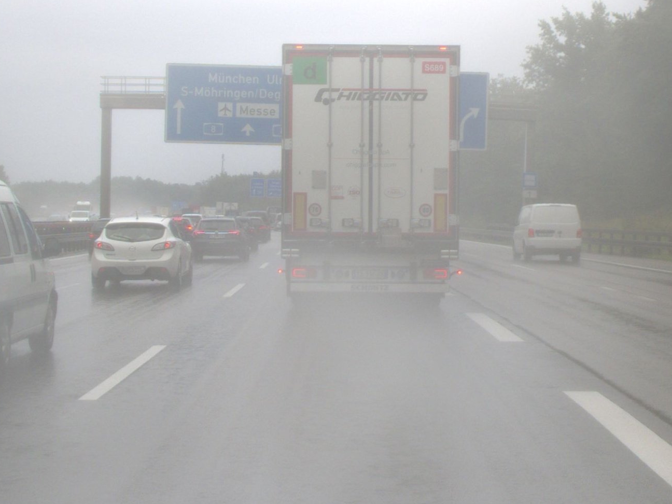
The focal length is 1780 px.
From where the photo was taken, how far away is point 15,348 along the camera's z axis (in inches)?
614

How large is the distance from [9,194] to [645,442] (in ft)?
24.2

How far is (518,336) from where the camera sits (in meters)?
22.1

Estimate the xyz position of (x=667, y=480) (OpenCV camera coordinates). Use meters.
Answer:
(1.91, 1.31, 10.21)

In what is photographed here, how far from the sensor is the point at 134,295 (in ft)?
115

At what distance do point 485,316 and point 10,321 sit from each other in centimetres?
1138

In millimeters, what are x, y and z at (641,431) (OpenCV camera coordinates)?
(2162, 1260, 12554)

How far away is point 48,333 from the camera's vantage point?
18.3 meters

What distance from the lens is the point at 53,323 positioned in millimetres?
15737

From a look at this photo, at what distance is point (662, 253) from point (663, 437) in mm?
64851

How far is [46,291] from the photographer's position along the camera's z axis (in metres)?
17.9

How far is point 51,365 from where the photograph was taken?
51.1 feet

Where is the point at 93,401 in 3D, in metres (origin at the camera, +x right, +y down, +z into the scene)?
(-1.94, 1.18, 14.24)

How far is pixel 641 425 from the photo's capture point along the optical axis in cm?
1283

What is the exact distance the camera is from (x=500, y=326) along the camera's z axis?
23723 millimetres
